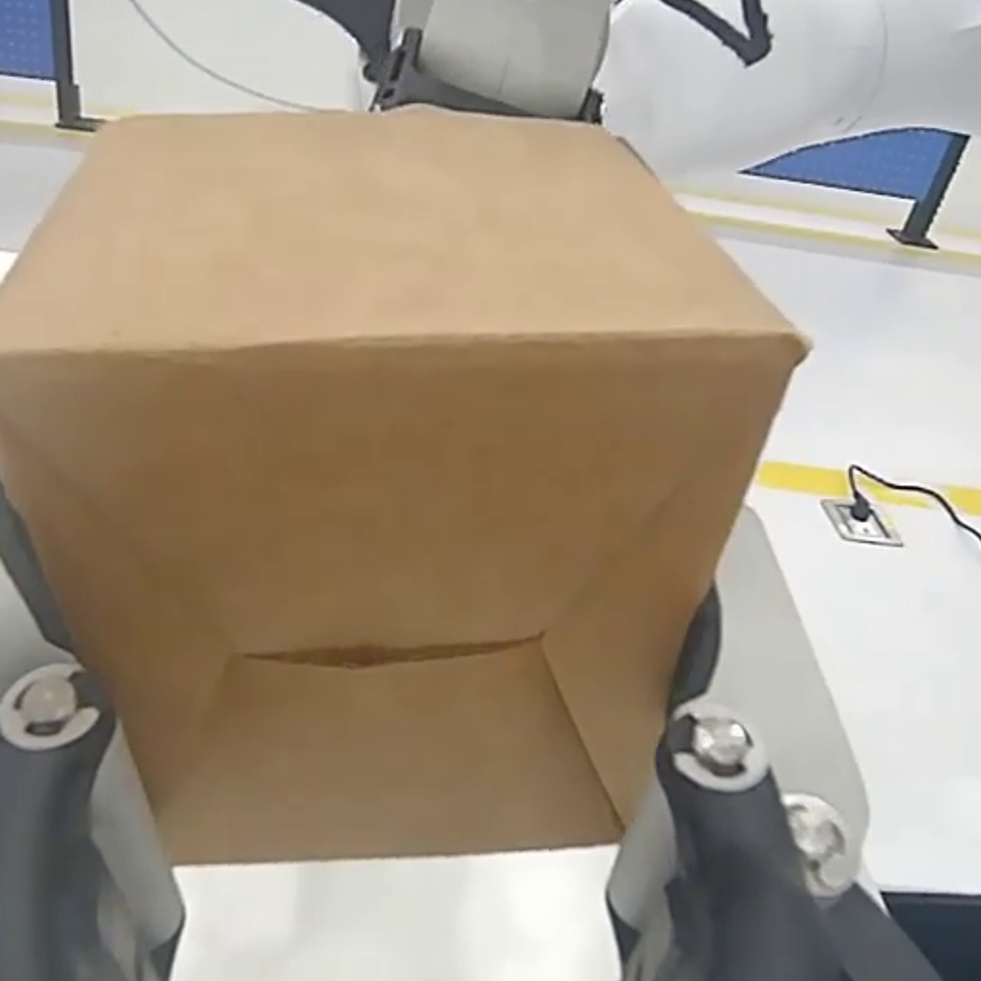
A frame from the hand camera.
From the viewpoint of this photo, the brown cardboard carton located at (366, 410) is 8.9 cm away.
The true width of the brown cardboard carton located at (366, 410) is 7.8 cm.
